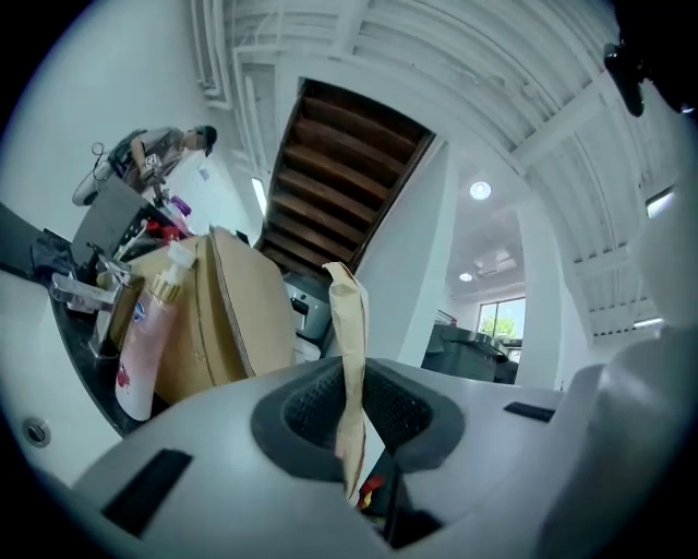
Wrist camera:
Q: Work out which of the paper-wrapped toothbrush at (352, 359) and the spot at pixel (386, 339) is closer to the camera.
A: paper-wrapped toothbrush at (352, 359)
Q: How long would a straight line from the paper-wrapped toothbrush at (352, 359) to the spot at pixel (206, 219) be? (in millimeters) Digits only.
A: 3276
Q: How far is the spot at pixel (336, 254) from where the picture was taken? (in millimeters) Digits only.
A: 1968
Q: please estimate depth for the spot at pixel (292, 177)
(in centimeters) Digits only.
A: 156.2
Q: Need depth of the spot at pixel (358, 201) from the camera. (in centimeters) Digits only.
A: 166.7
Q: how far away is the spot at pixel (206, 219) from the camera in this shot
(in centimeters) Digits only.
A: 211.2
